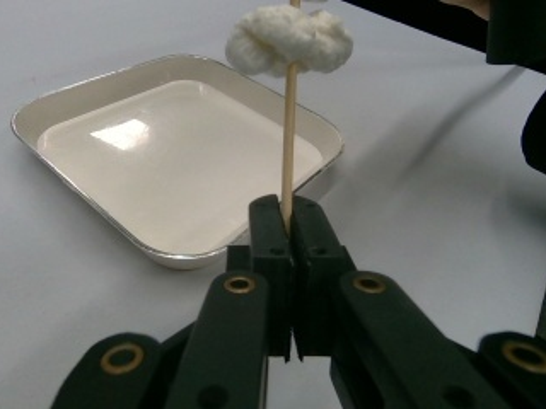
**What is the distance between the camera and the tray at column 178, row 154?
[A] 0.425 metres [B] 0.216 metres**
[B] 0.216 metres

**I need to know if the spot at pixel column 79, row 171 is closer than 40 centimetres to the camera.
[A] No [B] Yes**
[B] Yes

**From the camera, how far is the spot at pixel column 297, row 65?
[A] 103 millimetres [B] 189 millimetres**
[A] 103 millimetres

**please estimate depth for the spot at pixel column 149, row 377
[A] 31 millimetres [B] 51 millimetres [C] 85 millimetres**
[B] 51 millimetres

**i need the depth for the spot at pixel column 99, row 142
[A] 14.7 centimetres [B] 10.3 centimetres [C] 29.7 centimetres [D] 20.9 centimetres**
[D] 20.9 centimetres

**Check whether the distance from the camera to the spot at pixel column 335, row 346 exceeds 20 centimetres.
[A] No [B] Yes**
[A] No

